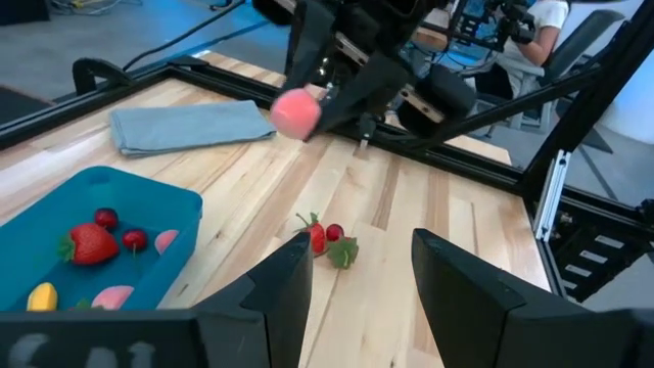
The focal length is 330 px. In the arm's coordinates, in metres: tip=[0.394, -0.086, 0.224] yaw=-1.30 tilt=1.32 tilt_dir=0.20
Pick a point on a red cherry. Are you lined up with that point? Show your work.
Red cherry: at (135, 236)
Going straight down, the gripper lands: below the image
Gap right in the image ≈ -0.162 m
Gap up in the image ≈ 0.167 m
Image right, in the arm's axes = (cos(yaw), sin(yaw)) = (cos(-1.30), sin(-1.30)) = (0.267, -0.964)
Image up, in the arm's axes = (-sin(yaw), cos(yaw)) = (0.964, 0.267)
Move = gap right * image right + gap up * image up = -0.162 * (0.267, -0.964) + 0.167 * (0.964, 0.267) = (0.118, 0.201) m
Goal = tip + move = (0.394, -0.086) + (0.118, 0.201) = (0.512, 0.115) m
Distance to move = sqrt(0.118^2 + 0.201^2) = 0.233 m
Lined up (within 0.02 m)? 0.233 >= 0.02, so no
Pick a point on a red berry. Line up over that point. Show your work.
Red berry: at (105, 218)
Going straight down, the gripper lands: below the image
Gap right in the image ≈ -0.200 m
Gap up in the image ≈ 0.184 m
Image right, in the arm's axes = (cos(yaw), sin(yaw)) = (cos(-1.30), sin(-1.30)) = (0.267, -0.964)
Image up, in the arm's axes = (-sin(yaw), cos(yaw)) = (0.964, 0.267)
Move = gap right * image right + gap up * image up = -0.200 * (0.267, -0.964) + 0.184 * (0.964, 0.267) = (0.124, 0.242) m
Goal = tip + move = (0.394, -0.086) + (0.124, 0.242) = (0.518, 0.156) m
Distance to move = sqrt(0.124^2 + 0.242^2) = 0.272 m
Lined up before moving (within 0.02 m)? 0.272 >= 0.02, so no
